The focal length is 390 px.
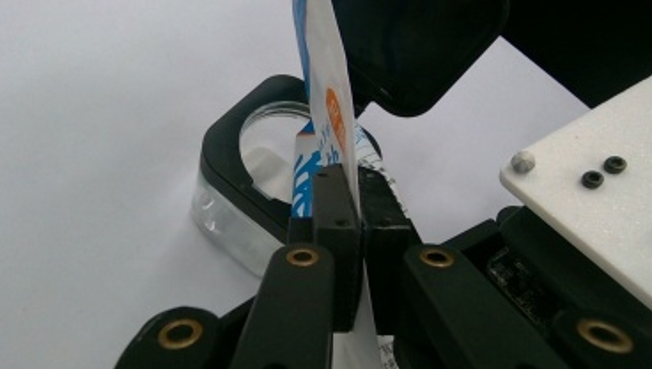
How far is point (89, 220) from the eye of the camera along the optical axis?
0.680 ft

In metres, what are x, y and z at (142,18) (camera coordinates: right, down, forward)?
(-0.137, -0.124, 0.282)

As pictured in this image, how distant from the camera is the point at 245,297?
0.220 meters

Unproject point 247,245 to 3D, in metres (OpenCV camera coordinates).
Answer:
(-0.041, 0.032, 0.199)

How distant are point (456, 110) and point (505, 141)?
0.183 feet

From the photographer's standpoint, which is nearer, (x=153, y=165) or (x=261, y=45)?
(x=153, y=165)

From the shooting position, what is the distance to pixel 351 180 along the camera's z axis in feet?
0.331

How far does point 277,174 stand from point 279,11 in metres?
0.164

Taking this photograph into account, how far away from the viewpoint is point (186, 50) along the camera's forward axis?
0.283 metres

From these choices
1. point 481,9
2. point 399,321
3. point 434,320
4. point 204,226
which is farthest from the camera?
point 204,226

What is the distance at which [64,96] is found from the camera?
234 millimetres

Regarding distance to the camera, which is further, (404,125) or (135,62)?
(404,125)

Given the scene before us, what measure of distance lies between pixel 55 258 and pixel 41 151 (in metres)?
0.065

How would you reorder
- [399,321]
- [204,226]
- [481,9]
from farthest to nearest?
[204,226] → [481,9] → [399,321]

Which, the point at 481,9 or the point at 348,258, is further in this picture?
the point at 481,9

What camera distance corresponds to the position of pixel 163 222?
0.222 m

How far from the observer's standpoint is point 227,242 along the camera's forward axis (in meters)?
0.211

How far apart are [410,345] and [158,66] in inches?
10.27

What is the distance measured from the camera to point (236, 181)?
0.161 metres

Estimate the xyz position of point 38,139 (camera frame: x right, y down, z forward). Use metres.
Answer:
(-0.169, -0.027, 0.216)

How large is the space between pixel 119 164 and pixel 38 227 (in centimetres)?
5.5

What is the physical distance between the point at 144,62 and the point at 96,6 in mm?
59

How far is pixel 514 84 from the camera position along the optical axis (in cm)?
41.6
